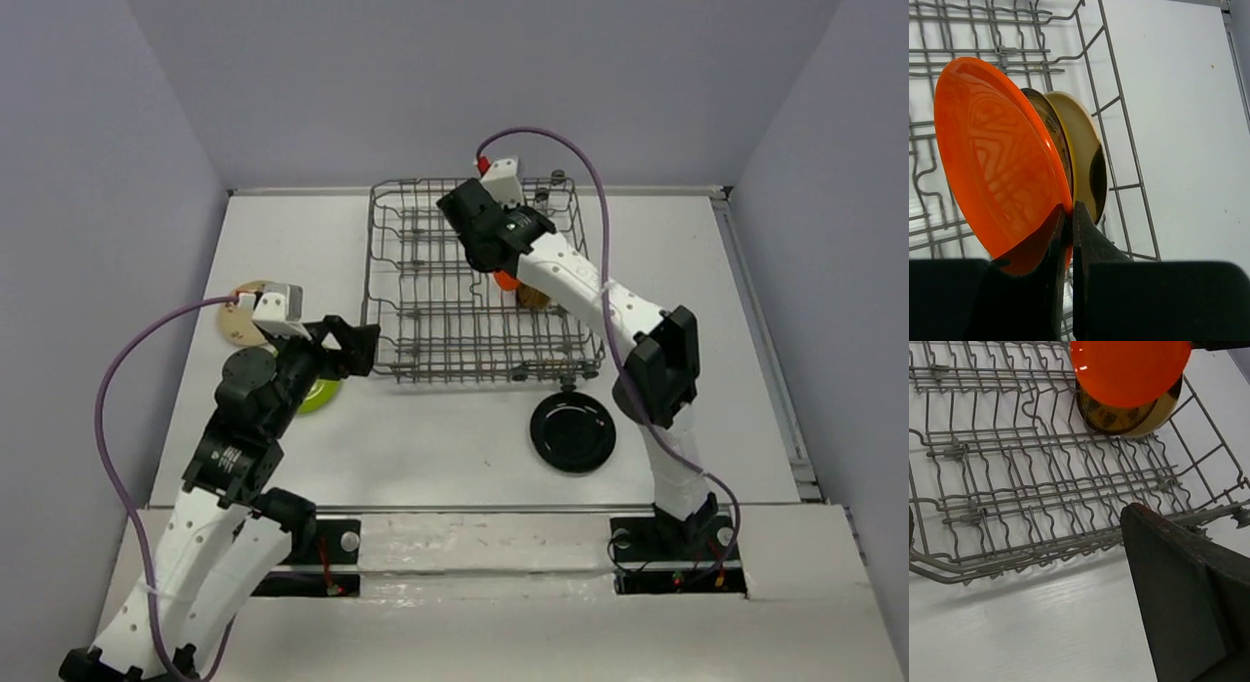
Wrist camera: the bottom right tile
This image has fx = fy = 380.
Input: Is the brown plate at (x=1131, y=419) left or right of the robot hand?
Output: Easy: right.
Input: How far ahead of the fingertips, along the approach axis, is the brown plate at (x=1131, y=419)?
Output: Roughly 11.1 in.
